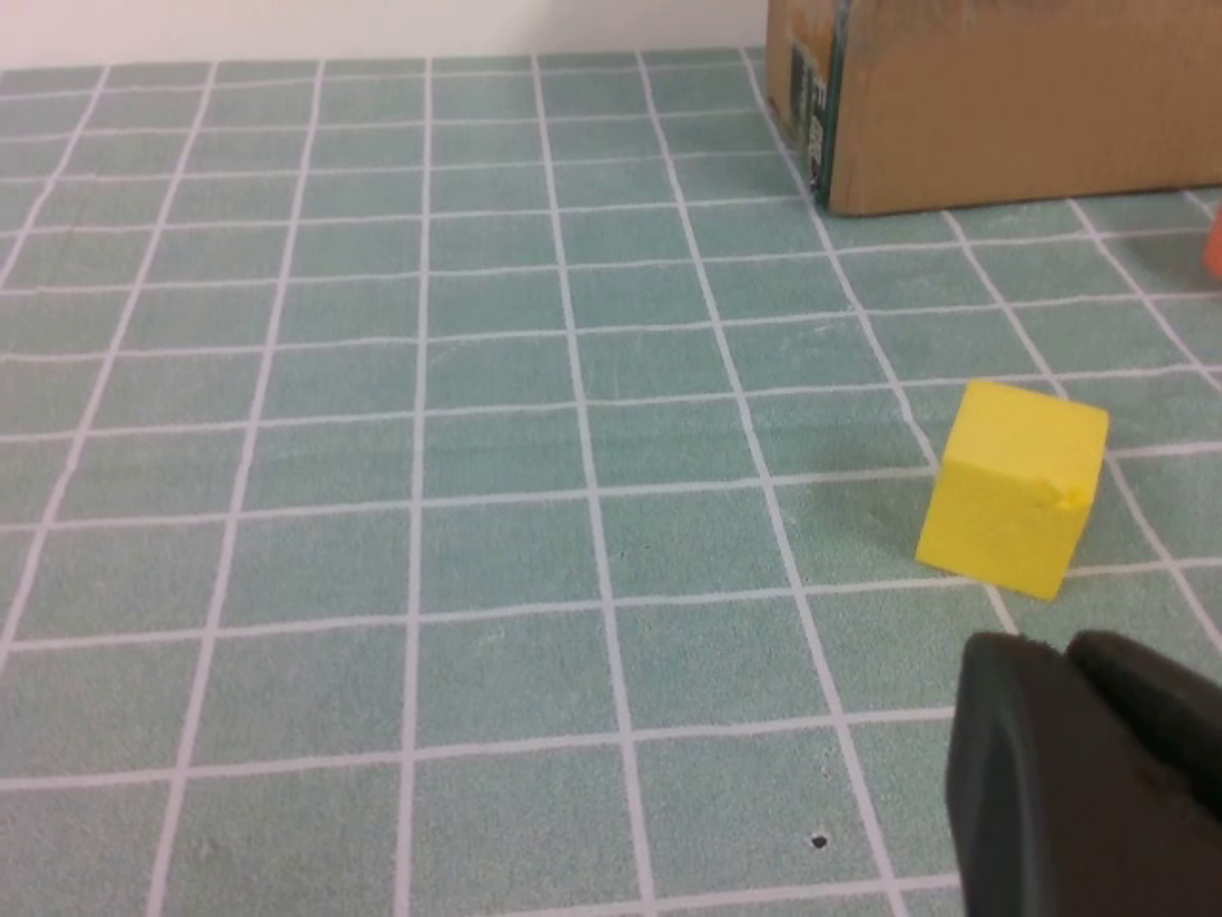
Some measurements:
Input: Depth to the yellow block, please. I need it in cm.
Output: It's 27.3 centimetres away.
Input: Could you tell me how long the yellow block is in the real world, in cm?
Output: Roughly 4.9 centimetres.
